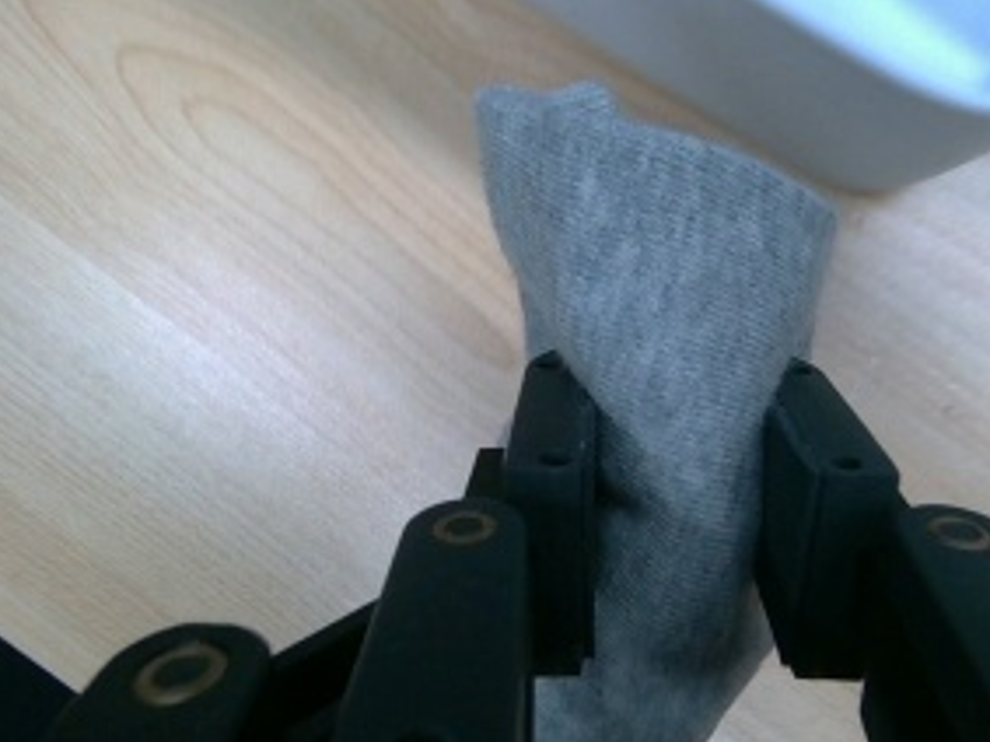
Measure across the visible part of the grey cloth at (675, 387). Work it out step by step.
Real size ≈ 7.3 cm
Edge pixels: (652, 127), (707, 737)
Size in the image = √((707 - 652)² + (737 - 127)²) = 612 px
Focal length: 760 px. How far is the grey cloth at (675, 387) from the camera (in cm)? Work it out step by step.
Depth = focal length × real size / size in the image = 760 × 7.3 / 612 = 9.1 cm
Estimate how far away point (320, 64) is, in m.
0.19
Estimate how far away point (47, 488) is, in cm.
19.2
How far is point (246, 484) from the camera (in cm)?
19.1
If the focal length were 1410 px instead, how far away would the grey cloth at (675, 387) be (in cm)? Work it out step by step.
Depth = focal length × real size / size in the image = 1410 × 7.3 / 612 = 16.8 cm
